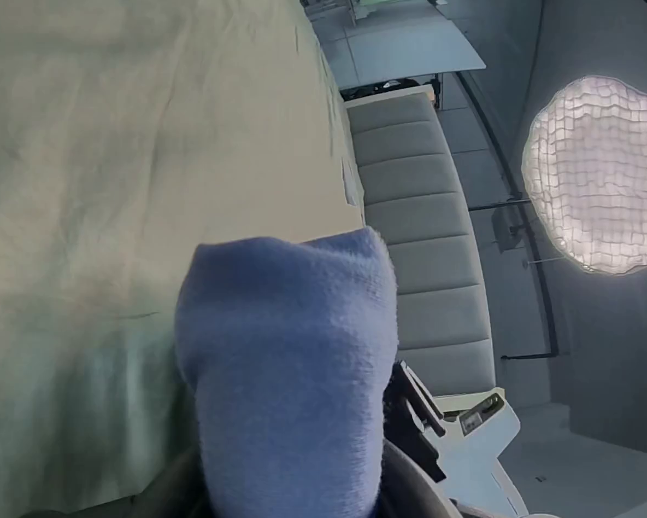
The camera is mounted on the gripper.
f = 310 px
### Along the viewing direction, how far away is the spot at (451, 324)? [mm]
About 862 mm.

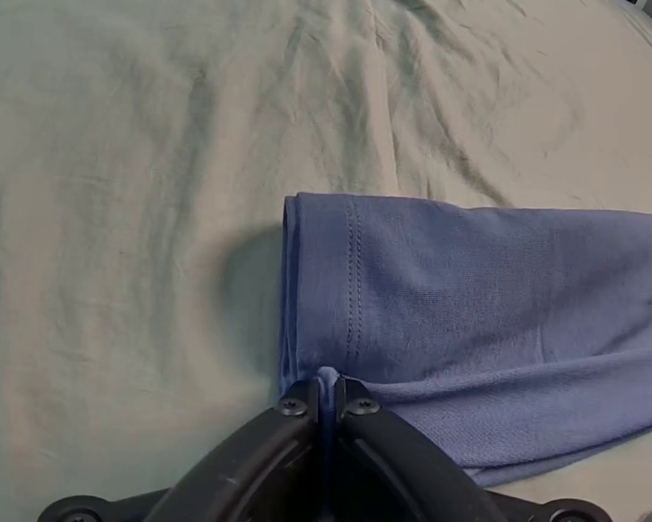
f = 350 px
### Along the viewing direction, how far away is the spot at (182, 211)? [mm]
About 145 mm.

